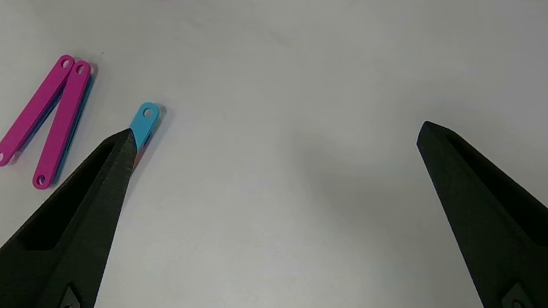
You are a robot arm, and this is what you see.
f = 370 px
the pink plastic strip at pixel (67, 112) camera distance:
0.352 metres
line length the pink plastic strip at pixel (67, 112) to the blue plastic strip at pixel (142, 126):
0.083 metres
